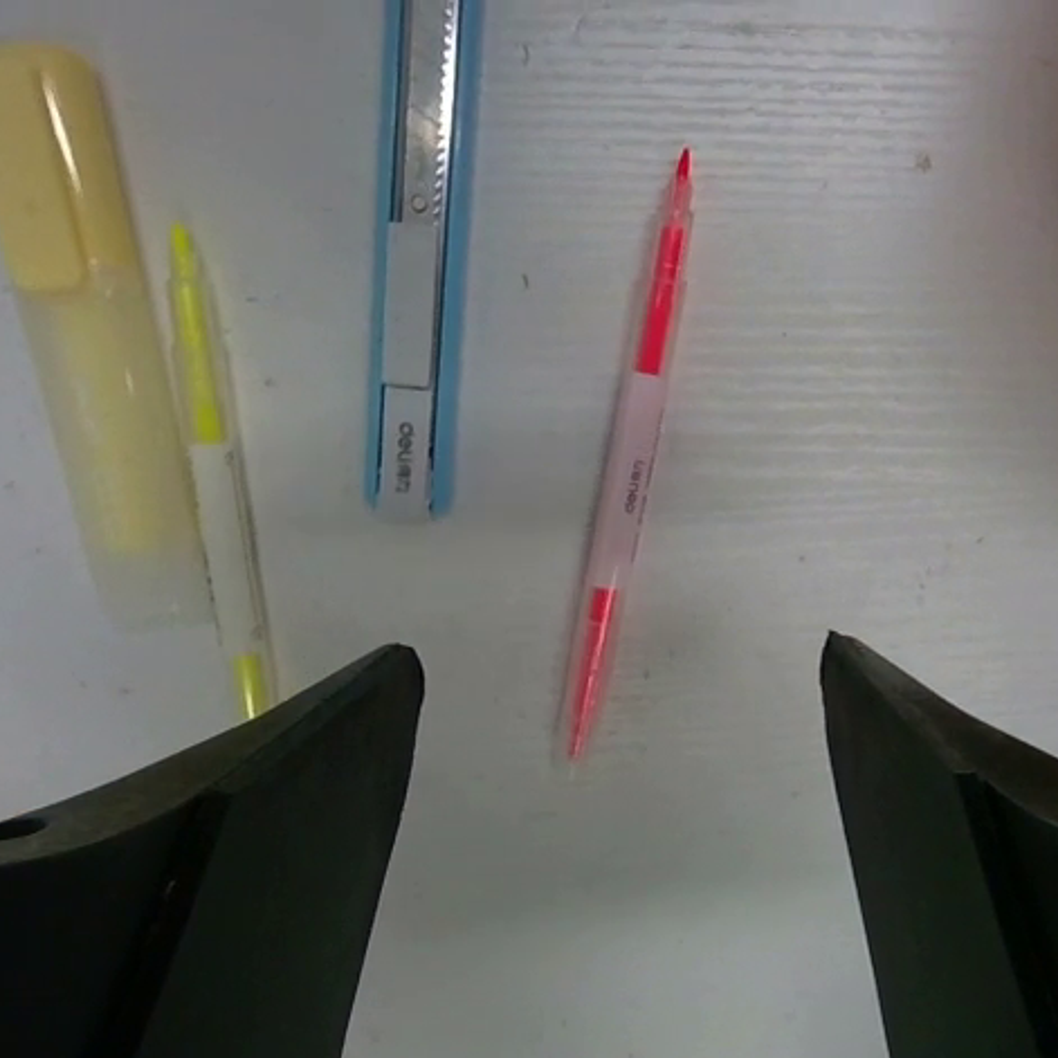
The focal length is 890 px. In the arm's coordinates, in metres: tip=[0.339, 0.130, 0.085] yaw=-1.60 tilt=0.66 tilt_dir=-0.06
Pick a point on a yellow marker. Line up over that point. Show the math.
Yellow marker: pixel (30, 95)
Where the gripper would land: (622, 576)
Offset right in the image: about -0.108 m
Offset up in the image: about 0.098 m
Image right, in the arm's axes = (cos(yaw), sin(yaw)) = (cos(-1.60), sin(-1.60)) = (-0.029, -1.000)
Image up, in the arm's axes = (-sin(yaw), cos(yaw)) = (1.000, -0.029)
Move = offset right * image right + offset up * image up = -0.108 * (-0.029, -1.000) + 0.098 * (1.000, -0.029) = (0.101, 0.105) m
Goal = tip + move = (0.339, 0.130) + (0.101, 0.105) = (0.440, 0.235) m
Length of the move = sqrt(0.101^2 + 0.105^2) = 0.146 m
Lined up to begin with (within 0.02 m)? 0.146 >= 0.02, so no
